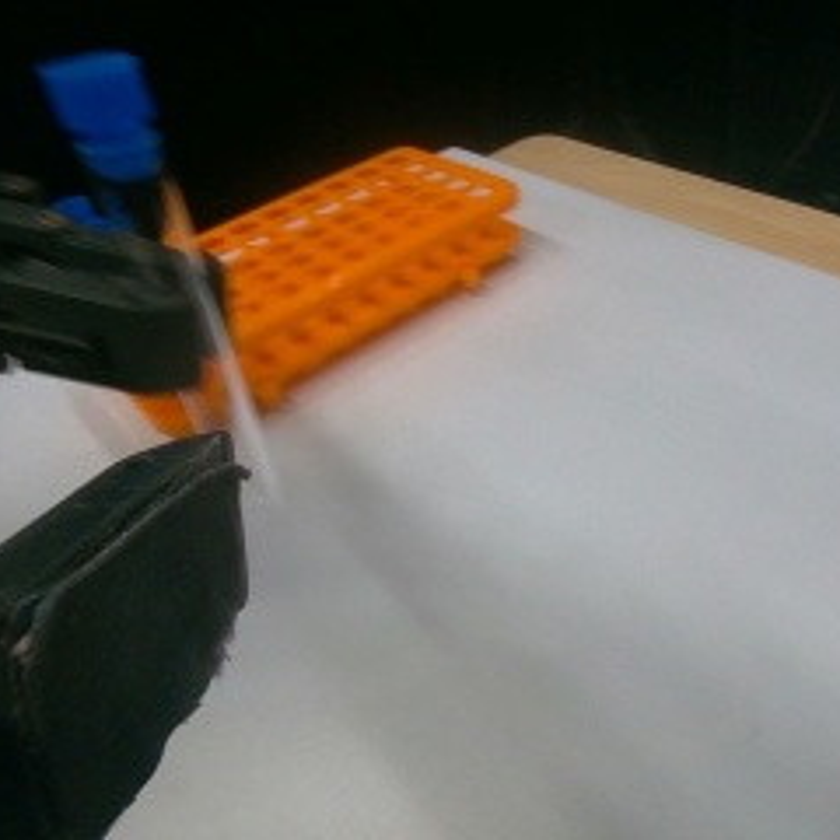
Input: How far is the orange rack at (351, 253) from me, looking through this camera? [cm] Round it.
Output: Around 41 cm.
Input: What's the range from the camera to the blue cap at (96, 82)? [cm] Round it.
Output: I'd say 14 cm.
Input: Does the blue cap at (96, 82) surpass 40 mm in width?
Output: No.
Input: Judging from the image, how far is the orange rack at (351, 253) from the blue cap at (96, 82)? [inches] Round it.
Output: approx 11 in
